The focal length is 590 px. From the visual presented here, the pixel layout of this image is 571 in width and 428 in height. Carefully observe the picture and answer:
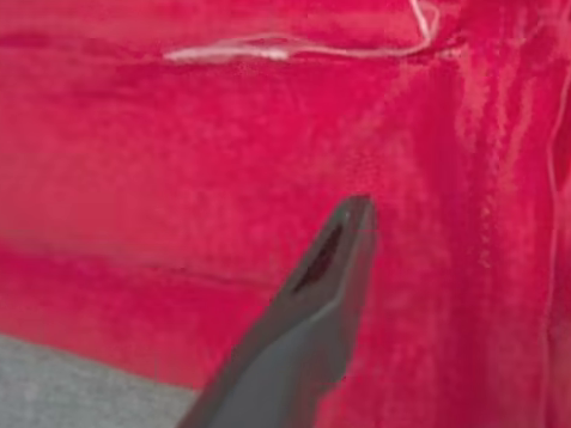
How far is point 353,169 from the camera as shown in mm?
123

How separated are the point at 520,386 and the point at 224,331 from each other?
0.202 feet

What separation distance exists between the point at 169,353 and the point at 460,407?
2.46 inches

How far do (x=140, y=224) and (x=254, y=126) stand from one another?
0.110 ft

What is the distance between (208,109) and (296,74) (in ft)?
0.072

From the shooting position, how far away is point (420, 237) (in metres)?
0.117

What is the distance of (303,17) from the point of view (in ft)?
0.417

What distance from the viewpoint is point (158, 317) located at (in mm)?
140

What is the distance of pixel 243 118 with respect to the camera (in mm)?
134

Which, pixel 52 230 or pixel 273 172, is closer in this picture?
pixel 273 172

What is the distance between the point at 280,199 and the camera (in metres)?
0.130

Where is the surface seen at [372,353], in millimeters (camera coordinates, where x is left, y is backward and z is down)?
(-17, -121, 28)

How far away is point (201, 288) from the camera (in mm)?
137

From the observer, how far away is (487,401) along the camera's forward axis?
0.110 m

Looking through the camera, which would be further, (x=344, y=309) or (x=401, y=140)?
(x=401, y=140)

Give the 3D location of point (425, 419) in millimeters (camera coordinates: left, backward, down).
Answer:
(-27, -117, 41)

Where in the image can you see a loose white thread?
(293, 48)

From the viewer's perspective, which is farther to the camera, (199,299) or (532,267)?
(199,299)
